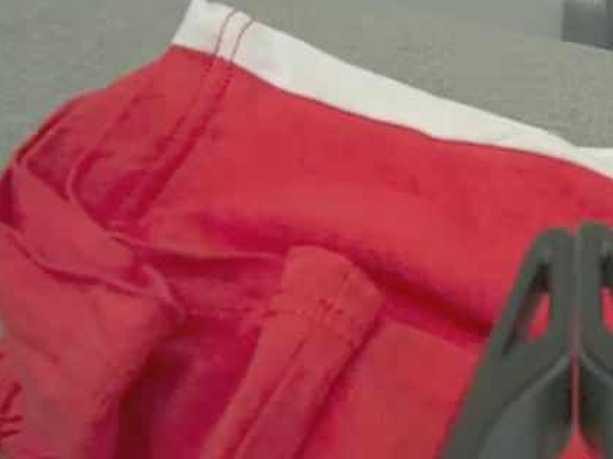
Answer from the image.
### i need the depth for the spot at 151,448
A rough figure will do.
About 15 centimetres from the camera.

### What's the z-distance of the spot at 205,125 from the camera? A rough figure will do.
Close to 19 centimetres.

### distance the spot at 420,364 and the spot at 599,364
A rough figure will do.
Around 7 centimetres, point to point.

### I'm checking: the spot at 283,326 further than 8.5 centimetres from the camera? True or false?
True.

